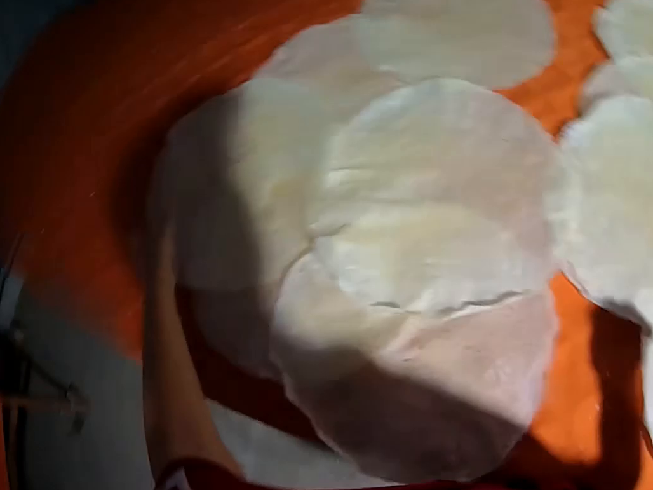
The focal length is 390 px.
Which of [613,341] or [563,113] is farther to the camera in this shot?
[563,113]

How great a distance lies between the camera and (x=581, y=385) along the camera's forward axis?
39.4 cm

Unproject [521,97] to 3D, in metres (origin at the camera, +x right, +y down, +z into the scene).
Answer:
(0.293, -0.232, 0.520)

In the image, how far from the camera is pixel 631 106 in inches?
18.21

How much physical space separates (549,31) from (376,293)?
565 mm

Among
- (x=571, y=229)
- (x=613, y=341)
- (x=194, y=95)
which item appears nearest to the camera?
(x=613, y=341)

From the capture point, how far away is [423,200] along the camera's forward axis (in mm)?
520

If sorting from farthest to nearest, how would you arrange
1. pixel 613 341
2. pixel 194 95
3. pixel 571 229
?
pixel 194 95, pixel 571 229, pixel 613 341

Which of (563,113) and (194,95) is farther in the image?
(194,95)

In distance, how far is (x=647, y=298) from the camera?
0.391 meters

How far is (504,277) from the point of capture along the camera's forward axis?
1.512 feet

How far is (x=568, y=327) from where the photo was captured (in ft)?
1.374

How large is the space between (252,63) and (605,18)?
693 millimetres

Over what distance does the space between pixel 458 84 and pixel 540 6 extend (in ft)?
0.904

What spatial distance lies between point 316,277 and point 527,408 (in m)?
0.324

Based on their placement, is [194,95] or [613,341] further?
[194,95]

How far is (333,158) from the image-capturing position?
0.575 meters

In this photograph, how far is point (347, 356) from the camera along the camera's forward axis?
1.598ft

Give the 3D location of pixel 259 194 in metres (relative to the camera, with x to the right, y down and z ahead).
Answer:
(-0.102, -0.075, 0.581)

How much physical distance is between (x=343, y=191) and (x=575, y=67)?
45.2 centimetres

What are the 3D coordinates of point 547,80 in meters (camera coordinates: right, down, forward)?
(0.348, -0.272, 0.518)

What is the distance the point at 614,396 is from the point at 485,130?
42.6cm

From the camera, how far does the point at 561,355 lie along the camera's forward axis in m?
0.414
